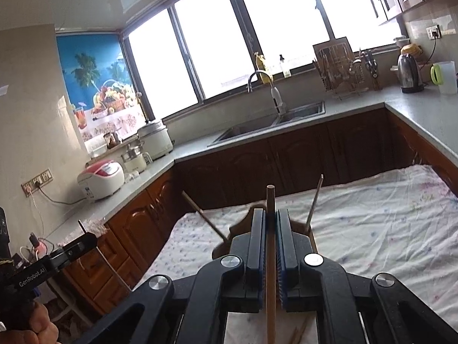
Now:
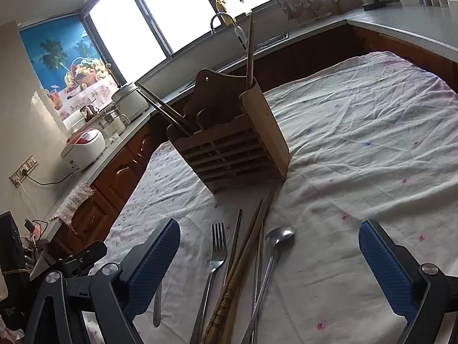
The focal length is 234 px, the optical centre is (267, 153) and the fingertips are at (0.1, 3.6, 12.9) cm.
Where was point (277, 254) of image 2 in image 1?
out of view
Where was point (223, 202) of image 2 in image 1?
[256, 318]
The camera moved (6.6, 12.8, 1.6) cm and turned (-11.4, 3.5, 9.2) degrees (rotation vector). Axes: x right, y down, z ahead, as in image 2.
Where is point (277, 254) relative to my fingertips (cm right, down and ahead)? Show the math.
Same point in image 1: out of view, so can't triangulate
Depth by eye ≈ 22.5 cm
Right of the camera ≈ 1.0 cm
Down from the camera ≈ 10.4 cm
Offset = (right, down, depth) - fingertips = (1.0, 10.4, 22.5) - (0.1, 3.6, 12.9) = (0.9, 6.8, 9.6) cm
Between the fingers? no
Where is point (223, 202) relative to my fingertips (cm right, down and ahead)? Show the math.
Same point in image 1: (256, 318)
Lens distortion: too large to triangulate
Depth by eye ≈ 33.9 cm
Right of the camera ≈ -6.6 cm
Down from the camera ≈ 7.2 cm
Offset = (right, down, depth) - fingertips = (-6.6, 7.2, 33.9) - (0.1, 3.6, 12.9) = (-6.7, 3.6, 21.0) cm
Between the fingers? no
